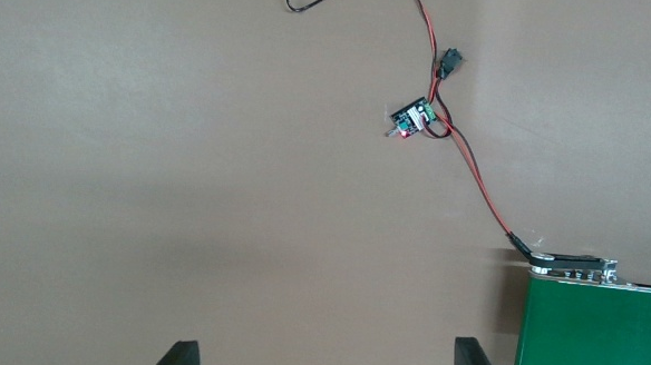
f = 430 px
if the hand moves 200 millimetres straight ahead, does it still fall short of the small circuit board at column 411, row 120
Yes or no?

Yes

